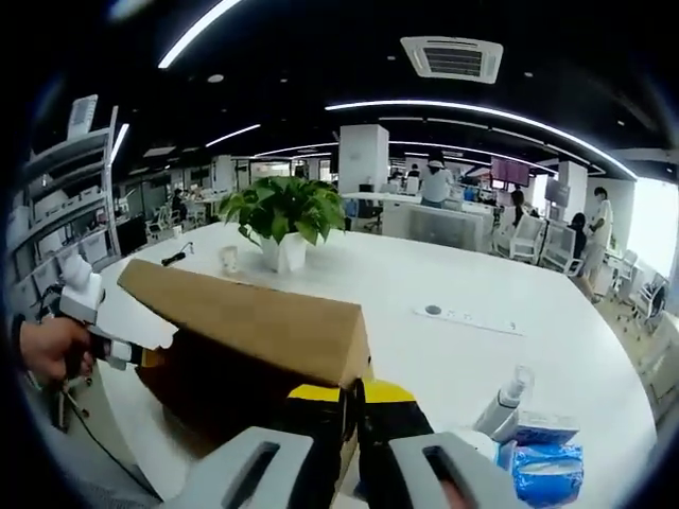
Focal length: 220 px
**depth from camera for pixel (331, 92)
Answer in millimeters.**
3087 millimeters

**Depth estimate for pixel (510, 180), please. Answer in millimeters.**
2385 millimeters

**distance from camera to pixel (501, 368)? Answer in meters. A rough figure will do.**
0.31 meters

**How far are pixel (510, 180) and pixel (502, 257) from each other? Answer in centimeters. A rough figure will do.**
120 centimeters

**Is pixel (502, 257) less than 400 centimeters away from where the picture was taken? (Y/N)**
Y

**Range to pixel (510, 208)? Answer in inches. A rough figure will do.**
86 inches

